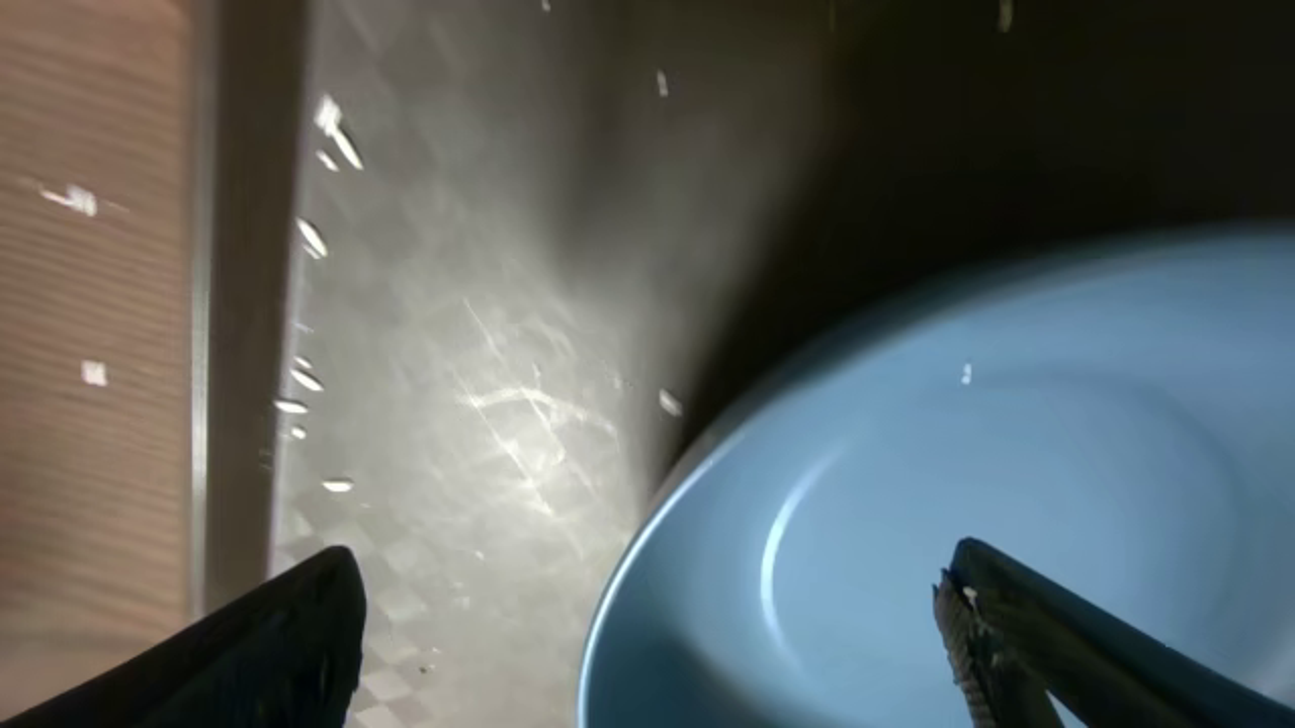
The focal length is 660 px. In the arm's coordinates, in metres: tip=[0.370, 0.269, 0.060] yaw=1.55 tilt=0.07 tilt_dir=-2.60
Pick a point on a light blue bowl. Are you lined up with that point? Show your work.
Light blue bowl: pixel (1055, 421)
Where the gripper would land: (652, 405)
Gap right in the image ~ 0.092 m
Gap up in the image ~ 0.000 m
Image right, in the arm's axes = (cos(yaw), sin(yaw)) = (cos(1.55), sin(1.55)) = (0.021, 1.000)
Image up, in the arm's axes = (-sin(yaw), cos(yaw)) = (-1.000, 0.021)
Move = gap right * image right + gap up * image up = 0.092 * (0.021, 1.000) + 0.000 * (-1.000, 0.021) = (0.002, 0.092) m
New position = tip + move = (0.370, 0.269) + (0.002, 0.092) = (0.372, 0.361) m
Length of the move = sqrt(0.002**2 + 0.092**2) = 0.092 m
Lined up (within 0.02 m)? 0.092 >= 0.02, so no
